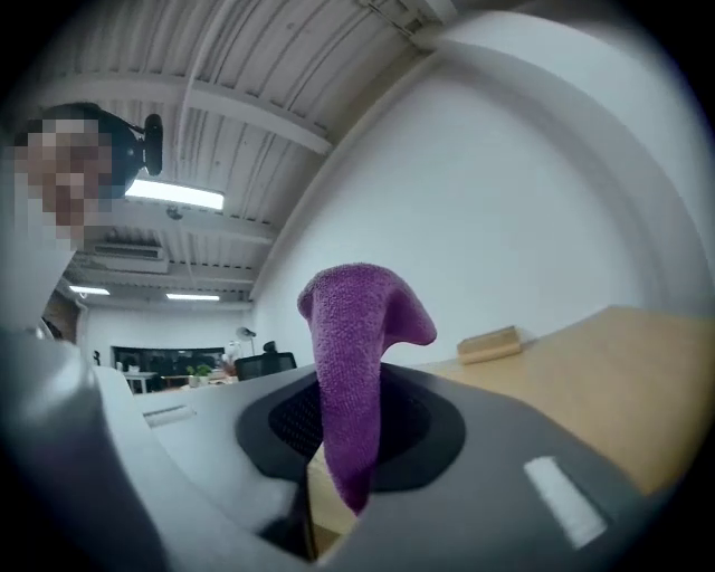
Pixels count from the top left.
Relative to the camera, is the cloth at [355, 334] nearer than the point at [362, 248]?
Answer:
Yes.
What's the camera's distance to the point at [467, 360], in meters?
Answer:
0.521 m.
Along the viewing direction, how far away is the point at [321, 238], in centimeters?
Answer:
156.6 cm.
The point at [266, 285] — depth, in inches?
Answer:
112.3 in.
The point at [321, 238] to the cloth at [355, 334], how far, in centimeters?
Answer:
158.6 cm.
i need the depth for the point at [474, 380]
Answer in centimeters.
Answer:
38.5 cm.
